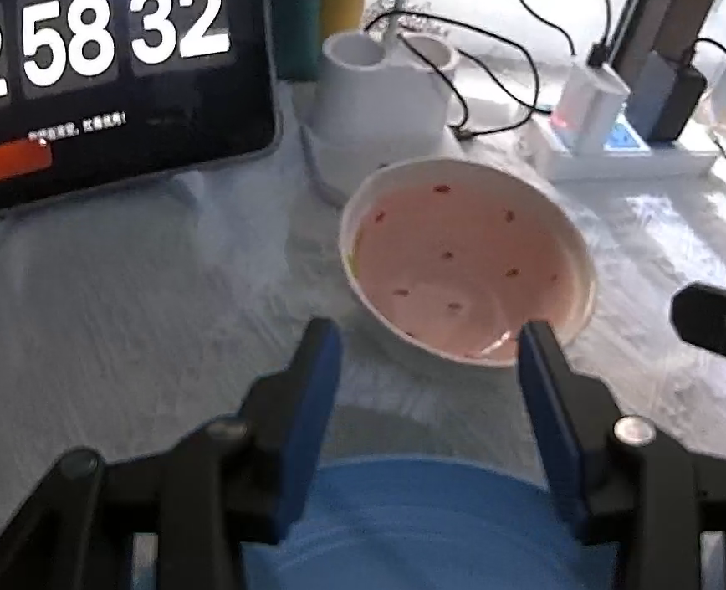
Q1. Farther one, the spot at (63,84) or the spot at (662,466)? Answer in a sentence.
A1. Comparing the spot at (63,84) with the spot at (662,466), the object at greater depth is the spot at (63,84).

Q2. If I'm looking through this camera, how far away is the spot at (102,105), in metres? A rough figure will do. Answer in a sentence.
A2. The estimated depth of the spot at (102,105) from the camera is 0.25 m.

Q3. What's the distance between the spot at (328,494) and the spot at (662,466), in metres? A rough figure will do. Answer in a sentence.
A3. In the real scene, the spot at (328,494) and the spot at (662,466) are separated by 0.13 m, point to point.

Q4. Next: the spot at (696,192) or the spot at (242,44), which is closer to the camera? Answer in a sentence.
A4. Looking at the spot at (696,192) and the spot at (242,44), the camera sits closer to the spot at (242,44).

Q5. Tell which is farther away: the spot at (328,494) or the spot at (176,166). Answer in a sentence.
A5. In terms of distance to the camera, between the spot at (328,494) and the spot at (176,166) the larger belongs to the spot at (176,166).

